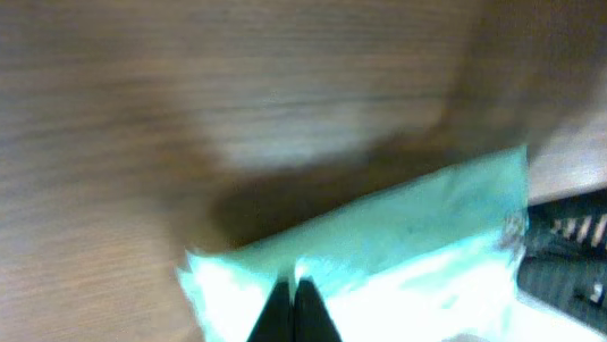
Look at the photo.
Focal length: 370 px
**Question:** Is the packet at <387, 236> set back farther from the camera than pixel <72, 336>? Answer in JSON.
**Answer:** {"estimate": true}

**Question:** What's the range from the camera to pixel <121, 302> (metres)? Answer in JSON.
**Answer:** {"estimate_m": 0.105}

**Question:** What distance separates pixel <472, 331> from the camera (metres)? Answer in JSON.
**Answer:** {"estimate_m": 0.225}

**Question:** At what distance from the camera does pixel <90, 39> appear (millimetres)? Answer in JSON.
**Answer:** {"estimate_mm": 73}

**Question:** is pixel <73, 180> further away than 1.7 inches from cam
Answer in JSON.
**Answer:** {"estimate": true}

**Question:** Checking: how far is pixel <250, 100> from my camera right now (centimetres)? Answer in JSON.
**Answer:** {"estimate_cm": 9.4}

